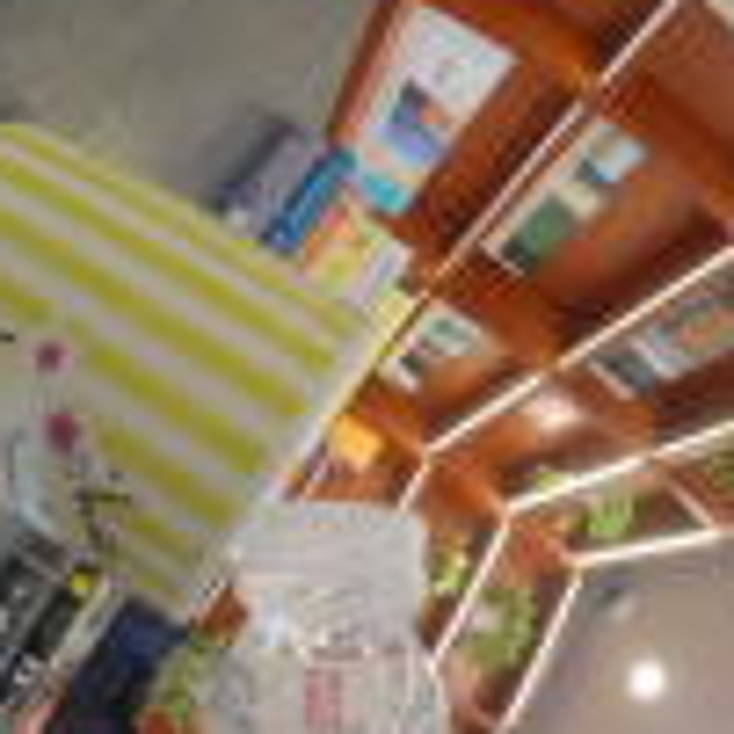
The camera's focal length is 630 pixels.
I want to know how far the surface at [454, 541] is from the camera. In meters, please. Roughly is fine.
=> 2.57
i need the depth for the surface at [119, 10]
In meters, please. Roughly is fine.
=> 0.12
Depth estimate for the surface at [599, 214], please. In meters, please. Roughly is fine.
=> 1.56
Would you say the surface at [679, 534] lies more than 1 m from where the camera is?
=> Yes.
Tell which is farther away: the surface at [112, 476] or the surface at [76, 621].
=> surface at [76, 621]
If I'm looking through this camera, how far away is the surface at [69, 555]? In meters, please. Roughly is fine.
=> 0.31
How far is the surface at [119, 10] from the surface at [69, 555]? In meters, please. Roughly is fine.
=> 0.29
